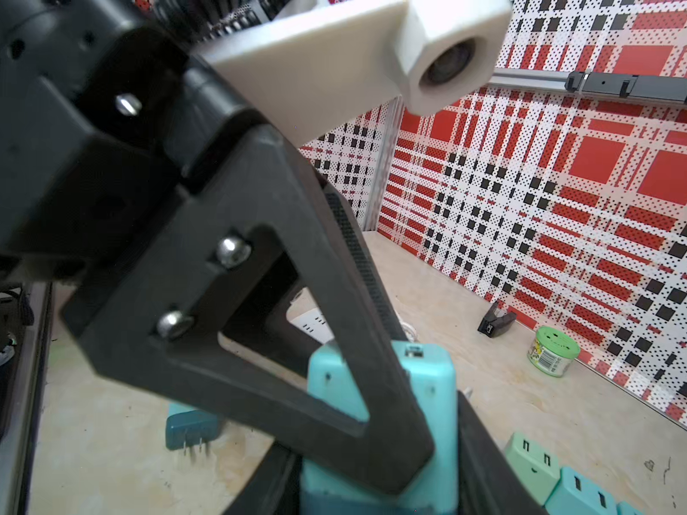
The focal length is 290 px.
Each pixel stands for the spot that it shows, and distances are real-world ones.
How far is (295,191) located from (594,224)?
68.1 cm

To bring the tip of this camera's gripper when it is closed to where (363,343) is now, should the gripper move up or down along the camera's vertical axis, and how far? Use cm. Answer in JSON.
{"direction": "up", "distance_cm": 3.0}

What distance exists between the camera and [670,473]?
0.33m

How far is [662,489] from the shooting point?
311 millimetres

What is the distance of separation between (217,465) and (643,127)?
75.7 centimetres

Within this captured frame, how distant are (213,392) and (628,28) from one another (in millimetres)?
754

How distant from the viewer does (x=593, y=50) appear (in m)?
0.48

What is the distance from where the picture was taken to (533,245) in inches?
24.16

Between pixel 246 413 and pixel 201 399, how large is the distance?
1.1 centimetres

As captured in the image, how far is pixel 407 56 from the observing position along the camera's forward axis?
8.0 centimetres

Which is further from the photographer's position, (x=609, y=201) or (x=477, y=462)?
(x=609, y=201)

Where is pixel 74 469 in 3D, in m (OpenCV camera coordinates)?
(-0.212, 0.157, 0.256)

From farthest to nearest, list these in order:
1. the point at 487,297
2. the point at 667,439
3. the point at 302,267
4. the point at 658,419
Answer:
the point at 487,297, the point at 658,419, the point at 667,439, the point at 302,267

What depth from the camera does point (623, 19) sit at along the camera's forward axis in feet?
1.45

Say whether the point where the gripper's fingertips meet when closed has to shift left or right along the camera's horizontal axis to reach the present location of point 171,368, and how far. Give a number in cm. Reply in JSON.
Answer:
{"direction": "left", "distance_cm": 4.8}

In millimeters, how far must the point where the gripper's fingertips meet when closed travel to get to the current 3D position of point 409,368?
29

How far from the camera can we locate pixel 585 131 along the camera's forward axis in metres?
0.51

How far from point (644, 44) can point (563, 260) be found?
1.226 ft

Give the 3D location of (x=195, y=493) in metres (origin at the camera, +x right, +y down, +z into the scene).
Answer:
(-0.119, 0.179, 0.252)

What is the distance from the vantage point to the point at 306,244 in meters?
0.07

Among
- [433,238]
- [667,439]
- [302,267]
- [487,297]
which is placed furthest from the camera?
[433,238]

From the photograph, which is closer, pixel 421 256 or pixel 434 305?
pixel 434 305

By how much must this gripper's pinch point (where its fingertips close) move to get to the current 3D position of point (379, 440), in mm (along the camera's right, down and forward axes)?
(-1, -9, -28)

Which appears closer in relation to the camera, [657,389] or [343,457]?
[343,457]

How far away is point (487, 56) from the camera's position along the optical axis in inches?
3.53

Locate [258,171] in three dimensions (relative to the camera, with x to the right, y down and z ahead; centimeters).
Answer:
(-1.8, -1.8, 6.4)
